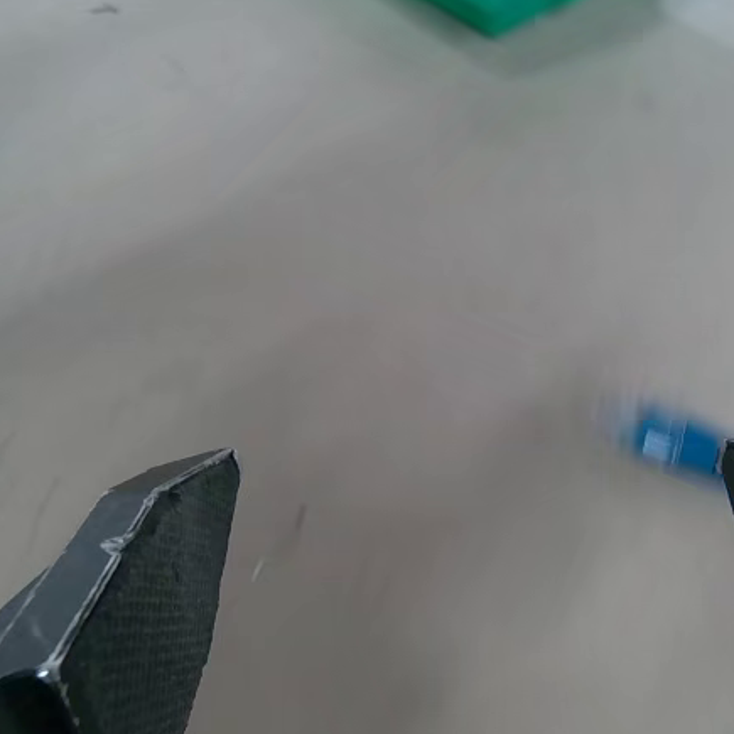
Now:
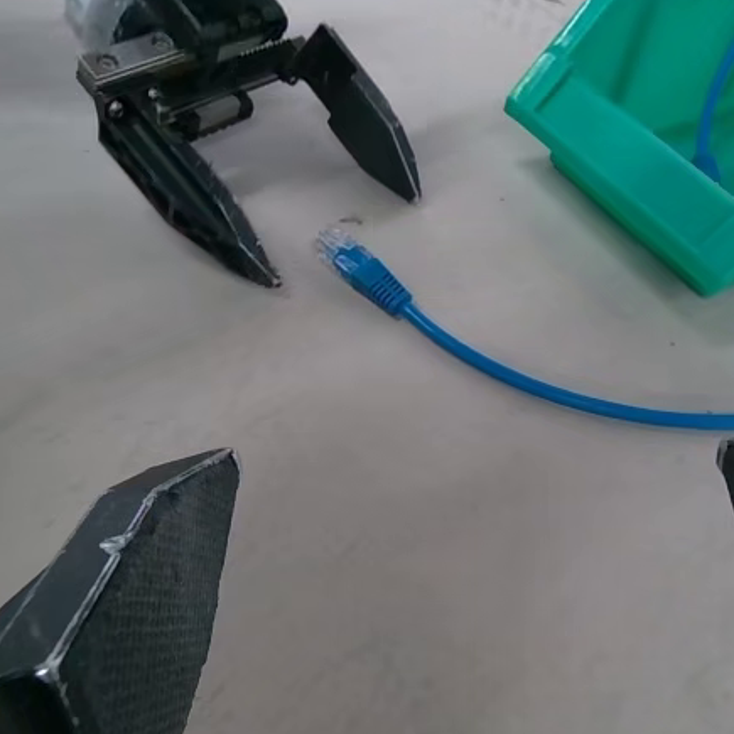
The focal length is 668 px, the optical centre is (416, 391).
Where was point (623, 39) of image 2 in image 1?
out of view
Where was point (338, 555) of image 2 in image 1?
[100, 285]
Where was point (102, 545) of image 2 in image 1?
on the gripper
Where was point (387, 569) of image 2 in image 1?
[154, 288]
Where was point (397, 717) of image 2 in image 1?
[176, 403]
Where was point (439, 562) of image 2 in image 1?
[209, 274]
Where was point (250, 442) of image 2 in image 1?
out of view
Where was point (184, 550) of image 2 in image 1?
on the gripper
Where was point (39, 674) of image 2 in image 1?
on the gripper
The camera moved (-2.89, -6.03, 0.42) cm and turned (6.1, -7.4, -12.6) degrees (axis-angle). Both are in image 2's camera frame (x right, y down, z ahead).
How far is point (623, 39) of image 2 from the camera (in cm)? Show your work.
Match in image 1: out of view, so can't triangulate
Depth by eye ≈ 25.5 cm
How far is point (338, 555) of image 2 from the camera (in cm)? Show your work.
Match in image 1: (100, 285)
Lens distortion: small
Without the rotation = (100, 285) rotated by (-6.1, 7.4, 12.6) degrees = (224, 307)
Parallax in y = 307 - 555 = -248 px
Pixels from centre = 307 - 391 = -84 px
Depth = (focal length × move down - pixels from centre × move ahead) / parallax = (668 × (-6.03) - (-84) × 0.42) / (-248) = (-4028.04 - (-35.28)) / (-248) = -3992.76 / (-248) = 16.1 cm
